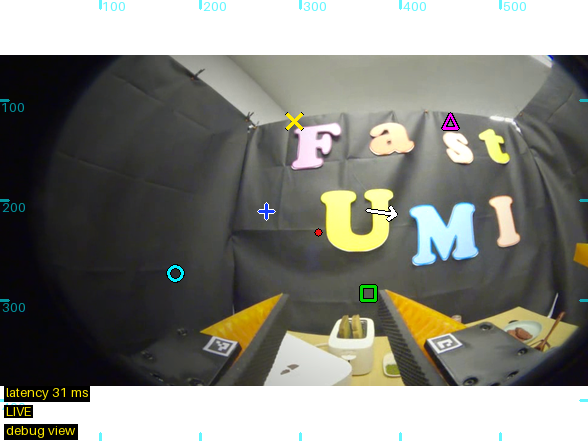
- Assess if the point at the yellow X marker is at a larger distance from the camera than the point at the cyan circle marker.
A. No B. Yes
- B
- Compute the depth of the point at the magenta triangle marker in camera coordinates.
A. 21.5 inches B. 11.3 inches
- A
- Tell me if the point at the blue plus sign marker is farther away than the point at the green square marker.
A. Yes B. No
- A
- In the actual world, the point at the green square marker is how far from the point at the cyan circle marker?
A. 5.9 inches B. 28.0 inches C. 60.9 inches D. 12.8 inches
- B
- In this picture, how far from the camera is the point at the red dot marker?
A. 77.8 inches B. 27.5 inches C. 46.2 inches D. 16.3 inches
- B
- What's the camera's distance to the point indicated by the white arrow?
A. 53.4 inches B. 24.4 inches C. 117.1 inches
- B
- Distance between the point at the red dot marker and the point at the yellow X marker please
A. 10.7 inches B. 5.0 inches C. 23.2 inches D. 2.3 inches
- C
